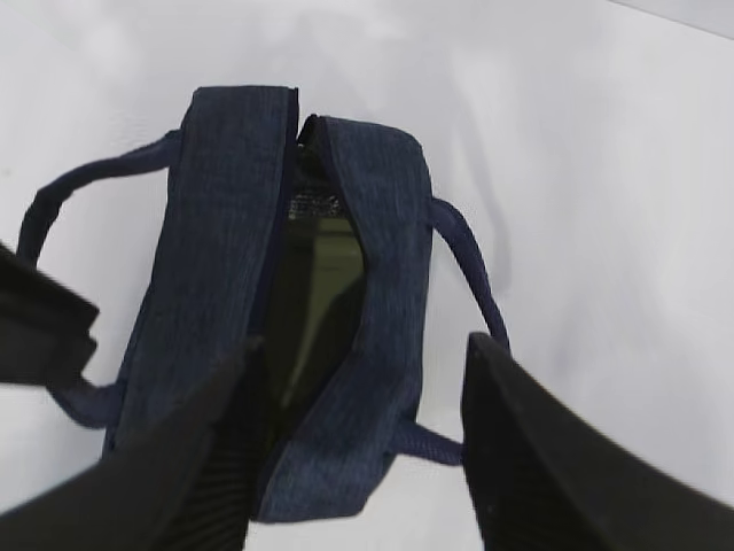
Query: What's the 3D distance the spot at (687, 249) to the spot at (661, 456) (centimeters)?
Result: 15.8 centimeters
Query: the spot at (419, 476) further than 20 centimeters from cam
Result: Yes
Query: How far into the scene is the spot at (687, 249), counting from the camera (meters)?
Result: 0.444 meters
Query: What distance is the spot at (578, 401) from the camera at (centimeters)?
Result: 42.3 centimeters
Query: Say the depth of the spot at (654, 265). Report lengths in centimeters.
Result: 44.1 centimeters
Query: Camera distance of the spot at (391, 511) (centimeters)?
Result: 40.9 centimeters
